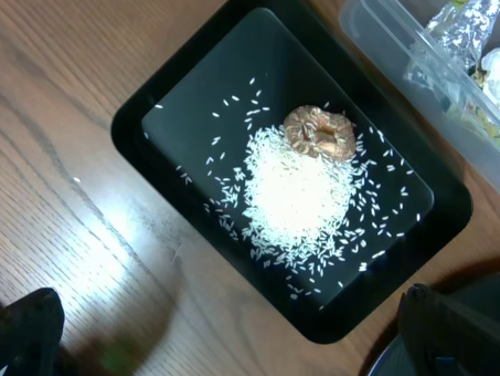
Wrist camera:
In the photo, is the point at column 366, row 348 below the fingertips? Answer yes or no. Yes.
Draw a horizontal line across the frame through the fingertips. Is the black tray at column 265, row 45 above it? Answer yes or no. Yes.
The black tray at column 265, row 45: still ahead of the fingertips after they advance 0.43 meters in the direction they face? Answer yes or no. No.
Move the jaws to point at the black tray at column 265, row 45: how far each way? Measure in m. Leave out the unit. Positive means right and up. 0.029, 0.038
